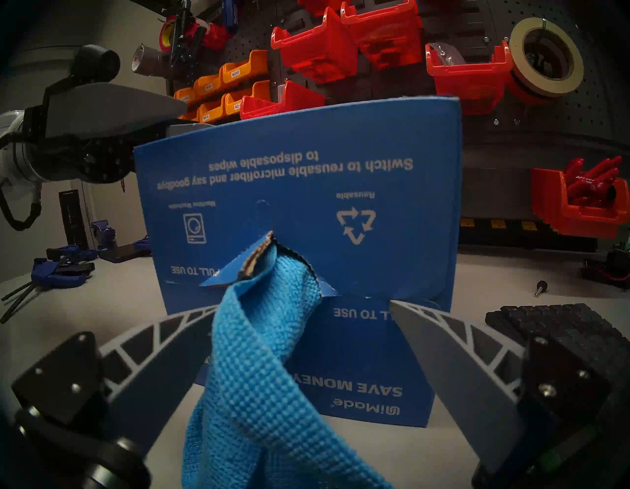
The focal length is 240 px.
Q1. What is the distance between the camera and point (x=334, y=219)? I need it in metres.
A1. Approx. 0.110 metres

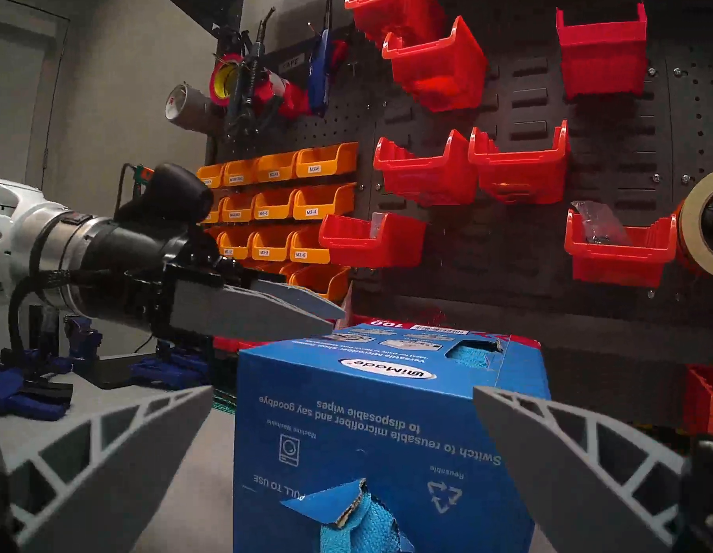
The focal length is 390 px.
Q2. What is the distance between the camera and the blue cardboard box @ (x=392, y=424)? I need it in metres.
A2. Approx. 0.194 metres

